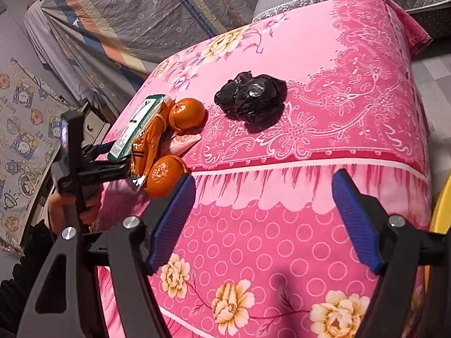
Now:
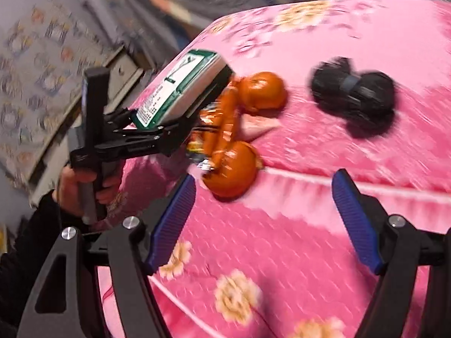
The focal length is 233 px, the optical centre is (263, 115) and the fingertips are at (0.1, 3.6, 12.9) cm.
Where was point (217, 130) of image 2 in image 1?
[143, 154]
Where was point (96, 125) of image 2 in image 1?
[76, 158]
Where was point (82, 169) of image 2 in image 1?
[67, 194]
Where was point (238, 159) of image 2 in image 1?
[167, 168]
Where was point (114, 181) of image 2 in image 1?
[94, 202]
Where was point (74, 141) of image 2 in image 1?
[59, 172]
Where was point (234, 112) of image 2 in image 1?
[159, 136]
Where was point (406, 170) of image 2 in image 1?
[290, 147]
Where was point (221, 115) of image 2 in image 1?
[144, 141]
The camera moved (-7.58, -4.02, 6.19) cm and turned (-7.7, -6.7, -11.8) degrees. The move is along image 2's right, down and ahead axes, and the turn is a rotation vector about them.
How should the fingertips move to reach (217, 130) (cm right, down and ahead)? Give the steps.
Same point in image 1: (143, 154)
Lens distortion: too large to triangulate
Estimated depth ≈ 26.6 cm
Right of the camera = (x − centre x) × depth / focal length = (217 − 263) × 26.6 / 233 = -5.3 cm
Down from the camera = (y − centre y) × depth / focal length = (130 − 115) × 26.6 / 233 = 1.7 cm
From the fingertips = (right, down, depth) − fingertips = (-5.3, 1.7, 26.6) − (0.1, 3.6, 12.9) = (-5.4, -1.9, 13.7) cm
Would closing now pinch that exact spot? no
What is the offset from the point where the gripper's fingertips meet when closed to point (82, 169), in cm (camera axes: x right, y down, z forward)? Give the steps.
Same point in image 1: (67, 194)
Lens distortion: noticeable, but triangulation still works here
Without the rotation = (67, 194) rotated by (7.7, 6.7, 11.8) degrees = (106, 121)
Shift in y = 121 − 169 = -48 px
Pixels from centre = 121 − 115 = 6 px
Depth = (focal length × move down − pixels from centre × move ahead) / shift = (233 × (-4.02) − 6 × 6.19) / (-48) = (-936.66 − 37.14) / (-48) = -973.8 / (-48) = 20.3 cm
Right of the camera ≈ -20.9 cm
Down from the camera ≈ 6.2 cm
From the fingertips = (right, down, depth) − fingertips = (-20.9, 6.2, 20.3) − (0.1, 3.6, 12.9) = (-21.0, 2.6, 7.4) cm
Would closing now pinch that exact spot? no
